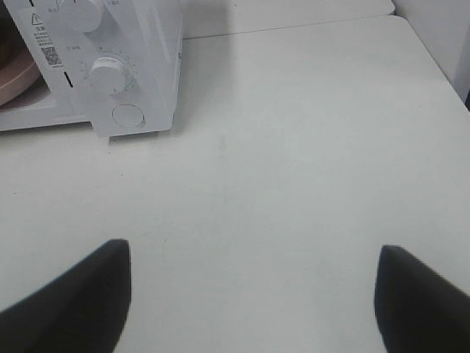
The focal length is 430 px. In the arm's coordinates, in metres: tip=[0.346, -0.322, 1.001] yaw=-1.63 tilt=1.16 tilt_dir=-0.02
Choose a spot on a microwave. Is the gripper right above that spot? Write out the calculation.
Microwave: at (82, 45)
Going straight down, the gripper lands: below the picture
Gap right in the picture ≈ -0.177 m
Gap up in the picture ≈ 0.327 m
Picture right, in the arm's axes = (cos(yaw), sin(yaw)) = (cos(-1.63), sin(-1.63)) = (-0.059, -0.998)
Picture up, in the arm's axes = (-sin(yaw), cos(yaw)) = (0.998, -0.059)
Move = gap right × picture right + gap up × picture up = -0.177 × (-0.059, -0.998) + 0.327 × (0.998, -0.059) = (0.337, 0.157) m
New position = tip + move = (0.346, -0.322) + (0.337, 0.157) = (0.683, -0.165) m
Length of the move = √(0.337² + 0.157²) = 0.372 m
Lined up (within 0.02 m)? 0.372 ≥ 0.02, so no
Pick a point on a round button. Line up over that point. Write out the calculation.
Round button: at (80, 7)
Going straight down, the gripper lands: below the picture
Gap right in the picture ≈ -0.158 m
Gap up in the picture ≈ 0.313 m
Picture right, in the arm's axes = (cos(yaw), sin(yaw)) = (cos(-1.63), sin(-1.63)) = (-0.059, -0.998)
Picture up, in the arm's axes = (-sin(yaw), cos(yaw)) = (0.998, -0.059)
Move = gap right × picture right + gap up × picture up = -0.158 × (-0.059, -0.998) + 0.313 × (0.998, -0.059) = (0.322, 0.139) m
New position = tip + move = (0.346, -0.322) + (0.322, 0.139) = (0.668, -0.183) m
Length of the move = √(0.322² + 0.139²) = 0.351 m
Lined up to begin with (within 0.02 m)? 0.351 ≥ 0.02, so no
